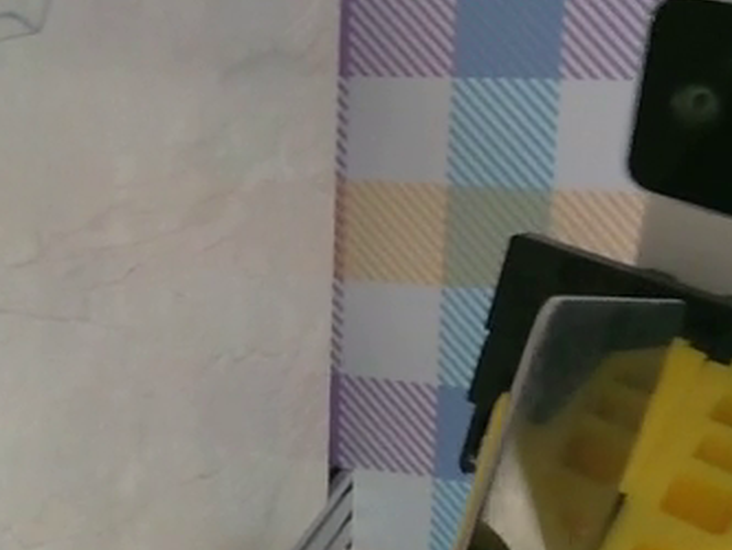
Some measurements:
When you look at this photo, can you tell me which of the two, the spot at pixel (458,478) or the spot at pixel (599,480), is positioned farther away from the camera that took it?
spot at pixel (458,478)
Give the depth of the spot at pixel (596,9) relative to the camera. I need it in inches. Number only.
26.6
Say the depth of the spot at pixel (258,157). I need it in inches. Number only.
20.8
